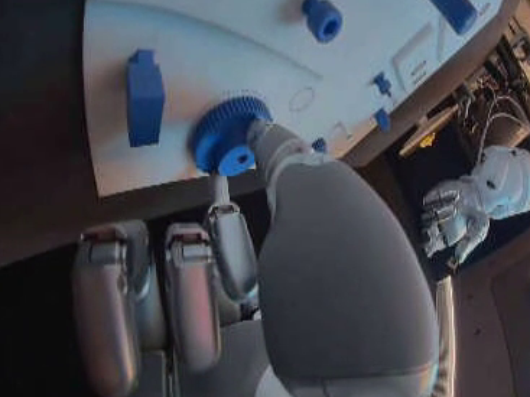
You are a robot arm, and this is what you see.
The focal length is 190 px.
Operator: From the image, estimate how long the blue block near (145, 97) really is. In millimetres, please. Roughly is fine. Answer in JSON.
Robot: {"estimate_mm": 32}
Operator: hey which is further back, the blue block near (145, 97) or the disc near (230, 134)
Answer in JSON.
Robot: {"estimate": "disc"}
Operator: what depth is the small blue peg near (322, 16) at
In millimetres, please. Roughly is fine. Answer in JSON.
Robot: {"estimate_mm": 59}
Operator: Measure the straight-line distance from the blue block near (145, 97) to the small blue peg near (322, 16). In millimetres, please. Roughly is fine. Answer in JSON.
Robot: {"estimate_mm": 67}
